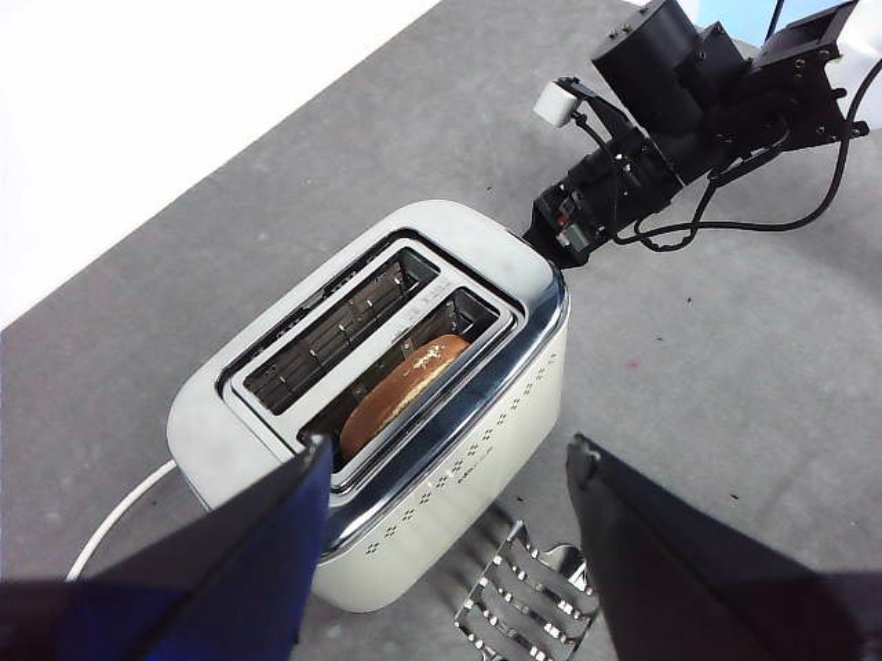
> Express the location of the bread relative to the camera as a 3D vector in m, with the axes being x right, y down, z forward.
(-0.018, 0.022, 0.370)
> What is the 3D position of the toaster relative to the camera, given as x, y, z in m with axes x right, y down, z forward?
(-0.010, -0.041, 0.416)
